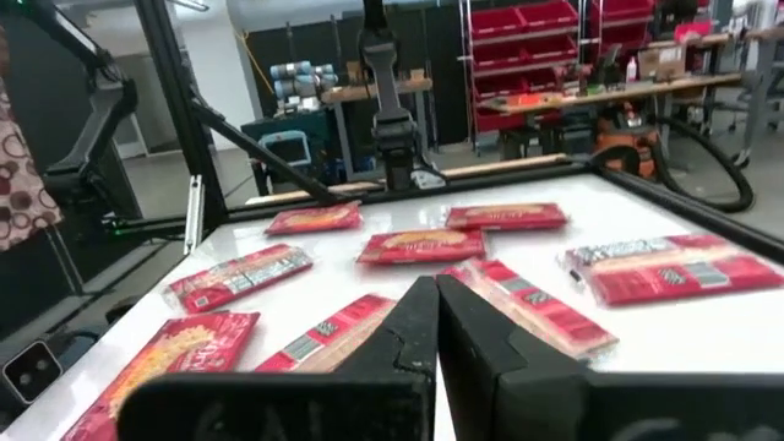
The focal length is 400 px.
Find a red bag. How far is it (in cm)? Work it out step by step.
Location: (429, 245)
Edge pixels: (363, 249), (483, 243)
Span in the image = √((483 - 363)² + (249 - 243)²) = 120 px
Physical span ≈ 15.9 cm
Distance = focal length · physical span / span in the image = 400 · 15.9 / 120 = 53.0 cm
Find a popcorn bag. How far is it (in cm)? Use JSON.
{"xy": [197, 344], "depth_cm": 37.3}
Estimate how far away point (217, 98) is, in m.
4.693
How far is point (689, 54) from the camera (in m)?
3.153
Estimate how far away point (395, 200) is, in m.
0.746
